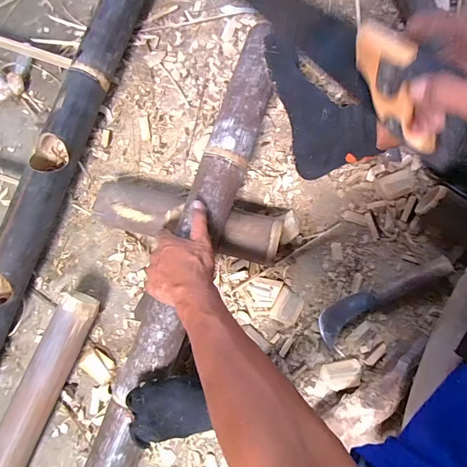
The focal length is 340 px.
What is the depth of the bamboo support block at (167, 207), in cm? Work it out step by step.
Opposite edges: (95, 198), (279, 245)
Real span across the line of sight ≈ 32.0 cm
Span in the image = √((279 − 95)² + (245 − 198)²) = 190 px
Distance = focal length × real span / span in the image = 340 × 32.0 / 190 = 57.3 cm
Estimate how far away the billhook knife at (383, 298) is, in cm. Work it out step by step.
Opposite edges: (320, 335), (446, 256)
Real span across the line of sight ≈ 24.5 cm
Span in the image = √((446 − 320)² + (335 − 256)²) = 149 px
Distance = focal length × real span / span in the image = 340 × 24.5 / 149 = 55.9 cm
